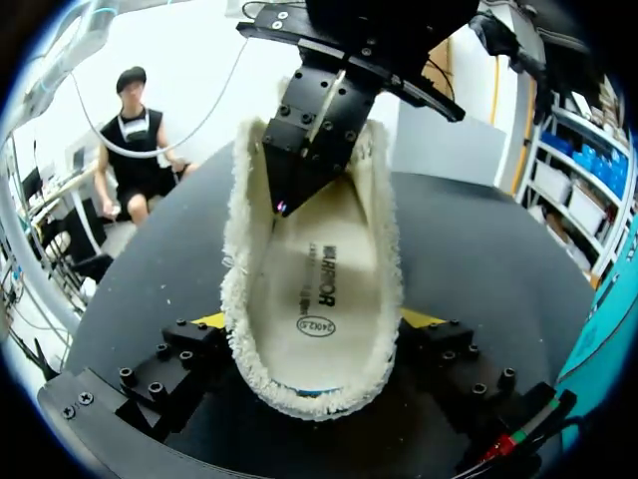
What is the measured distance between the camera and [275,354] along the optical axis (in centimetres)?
7.7

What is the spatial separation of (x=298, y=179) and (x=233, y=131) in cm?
153.9

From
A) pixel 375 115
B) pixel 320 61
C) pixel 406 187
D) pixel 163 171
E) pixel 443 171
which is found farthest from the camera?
pixel 163 171

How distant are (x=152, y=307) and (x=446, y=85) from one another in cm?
186.6

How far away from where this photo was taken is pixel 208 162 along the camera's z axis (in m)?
0.398

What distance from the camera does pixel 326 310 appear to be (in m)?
0.099

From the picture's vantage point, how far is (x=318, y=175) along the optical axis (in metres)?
0.104

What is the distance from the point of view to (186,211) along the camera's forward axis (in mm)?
224

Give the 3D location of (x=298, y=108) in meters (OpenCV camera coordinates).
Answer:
(-0.011, -0.065, 0.093)

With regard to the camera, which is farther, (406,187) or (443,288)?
(406,187)

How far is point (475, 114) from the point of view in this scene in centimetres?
123.9

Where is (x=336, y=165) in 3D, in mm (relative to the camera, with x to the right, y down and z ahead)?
(8, -35, 100)

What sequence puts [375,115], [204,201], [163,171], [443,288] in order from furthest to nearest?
[163,171] → [375,115] → [204,201] → [443,288]

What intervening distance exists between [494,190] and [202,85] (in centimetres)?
175.0

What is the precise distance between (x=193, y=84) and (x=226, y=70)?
0.281 meters

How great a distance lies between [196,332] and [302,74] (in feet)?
0.427

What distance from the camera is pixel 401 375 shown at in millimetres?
89

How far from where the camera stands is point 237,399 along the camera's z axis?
0.077m

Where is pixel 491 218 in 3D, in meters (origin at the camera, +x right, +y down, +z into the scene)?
(0.259, -0.028, 0.240)

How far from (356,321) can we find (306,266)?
4.4cm

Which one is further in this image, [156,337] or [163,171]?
[163,171]

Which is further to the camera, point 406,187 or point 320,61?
point 406,187

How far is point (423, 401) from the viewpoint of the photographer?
7.5 centimetres
